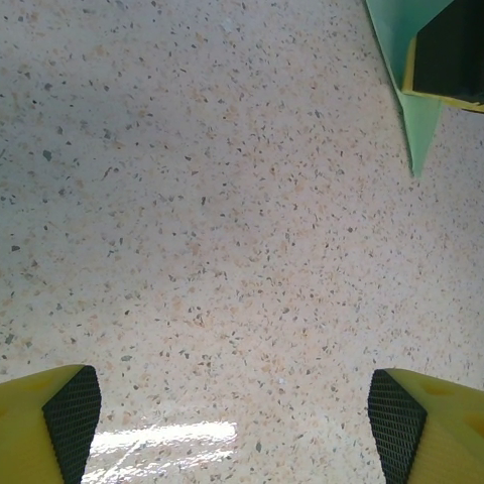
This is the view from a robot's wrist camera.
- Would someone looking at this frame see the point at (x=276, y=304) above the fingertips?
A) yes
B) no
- A
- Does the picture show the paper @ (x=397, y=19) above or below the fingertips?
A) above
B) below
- A
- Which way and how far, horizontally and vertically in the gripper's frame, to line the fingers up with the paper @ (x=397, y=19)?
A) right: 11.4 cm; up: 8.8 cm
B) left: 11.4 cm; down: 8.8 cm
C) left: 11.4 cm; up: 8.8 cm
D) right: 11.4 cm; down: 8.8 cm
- A
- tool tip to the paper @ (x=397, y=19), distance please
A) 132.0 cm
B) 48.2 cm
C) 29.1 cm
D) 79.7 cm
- C
